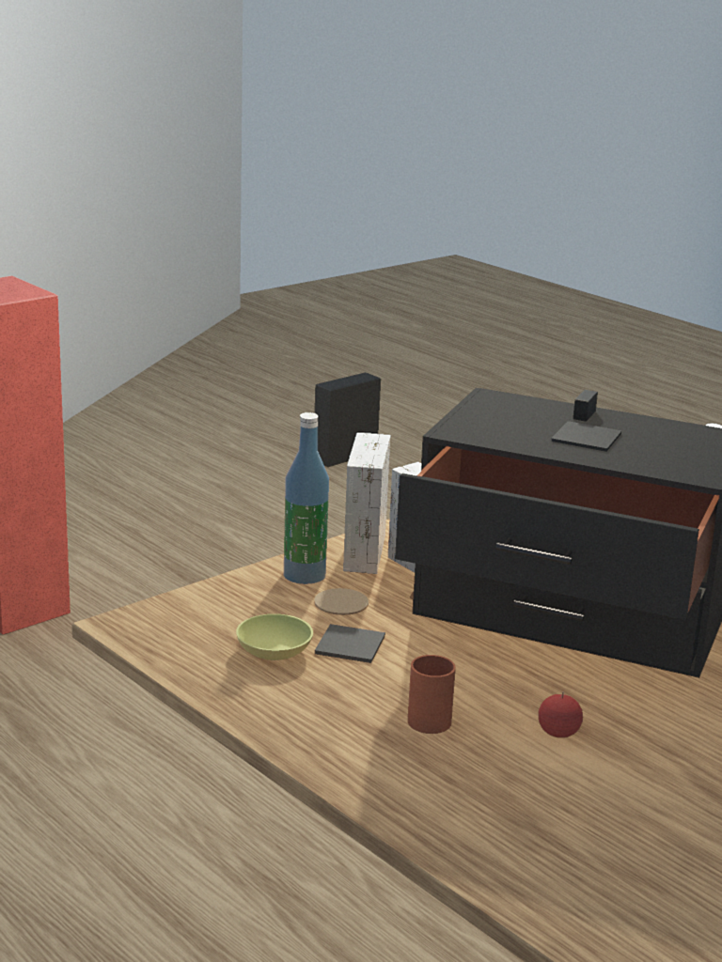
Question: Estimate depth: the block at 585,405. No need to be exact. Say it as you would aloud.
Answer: Two hundred forty-seven centimetres

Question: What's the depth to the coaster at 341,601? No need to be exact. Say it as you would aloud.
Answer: Two hundred fifty-three centimetres

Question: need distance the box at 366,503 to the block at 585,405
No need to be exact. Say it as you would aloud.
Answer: Forty-two centimetres

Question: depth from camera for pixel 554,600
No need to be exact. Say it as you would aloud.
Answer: Two hundred thirty-eight centimetres

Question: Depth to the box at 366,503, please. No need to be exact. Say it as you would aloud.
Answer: Two hundred sixty centimetres

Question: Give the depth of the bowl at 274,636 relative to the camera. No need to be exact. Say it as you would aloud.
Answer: Two hundred forty centimetres

